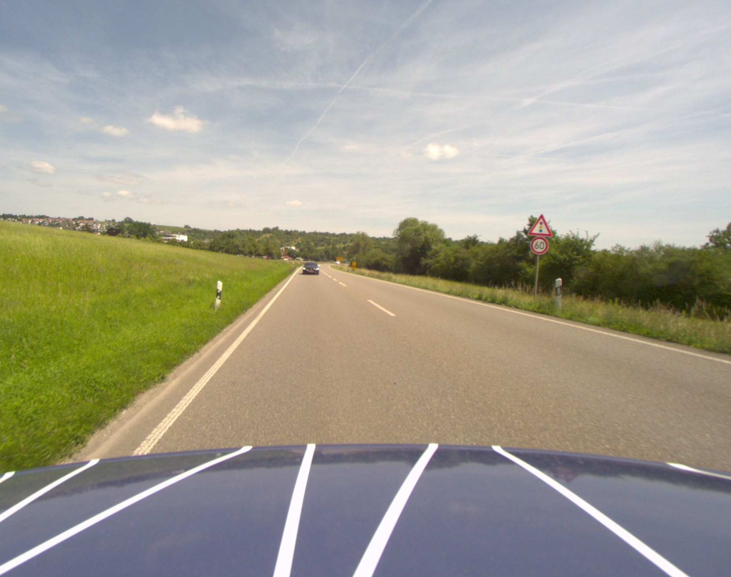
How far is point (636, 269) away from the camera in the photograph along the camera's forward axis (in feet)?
128

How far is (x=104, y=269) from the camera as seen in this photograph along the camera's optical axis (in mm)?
13246

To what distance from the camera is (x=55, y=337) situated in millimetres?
5832

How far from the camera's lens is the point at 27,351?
4911mm

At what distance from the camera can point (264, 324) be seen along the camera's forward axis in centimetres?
922

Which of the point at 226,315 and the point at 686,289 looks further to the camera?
the point at 686,289

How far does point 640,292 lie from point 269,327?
126 ft

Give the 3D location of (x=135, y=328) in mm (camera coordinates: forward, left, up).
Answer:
(7515, 5210, -920)

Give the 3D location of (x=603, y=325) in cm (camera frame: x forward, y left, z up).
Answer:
(958, -548, -83)

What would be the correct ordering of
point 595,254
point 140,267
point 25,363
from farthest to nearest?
point 595,254 → point 140,267 → point 25,363

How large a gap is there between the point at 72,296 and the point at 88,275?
2.96 meters

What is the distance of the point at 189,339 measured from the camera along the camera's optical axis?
6591 millimetres

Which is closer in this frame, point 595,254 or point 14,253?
point 14,253

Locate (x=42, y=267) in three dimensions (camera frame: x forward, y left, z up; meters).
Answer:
(10.27, 10.56, 0.65)

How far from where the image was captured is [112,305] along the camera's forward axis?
8833 mm

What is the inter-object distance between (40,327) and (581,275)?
48.5 m

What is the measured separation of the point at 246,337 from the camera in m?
7.71

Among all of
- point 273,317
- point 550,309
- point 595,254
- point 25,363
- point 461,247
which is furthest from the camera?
point 461,247

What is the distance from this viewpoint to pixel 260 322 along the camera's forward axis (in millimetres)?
9526

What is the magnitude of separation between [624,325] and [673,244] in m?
37.2

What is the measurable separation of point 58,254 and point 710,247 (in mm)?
45094

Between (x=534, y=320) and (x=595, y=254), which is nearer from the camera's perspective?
(x=534, y=320)

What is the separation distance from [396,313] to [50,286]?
32.2 ft
